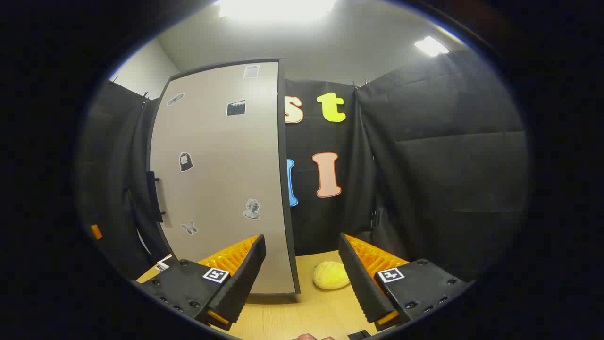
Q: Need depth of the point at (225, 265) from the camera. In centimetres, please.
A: About 7.6 cm
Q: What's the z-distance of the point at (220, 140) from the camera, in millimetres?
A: About 287 mm
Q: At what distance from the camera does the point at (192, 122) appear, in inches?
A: About 10.6 in
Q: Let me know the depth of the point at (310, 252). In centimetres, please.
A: About 89.5 cm
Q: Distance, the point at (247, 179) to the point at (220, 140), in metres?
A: About 0.115 m
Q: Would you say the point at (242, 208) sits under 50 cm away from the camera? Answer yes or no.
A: Yes
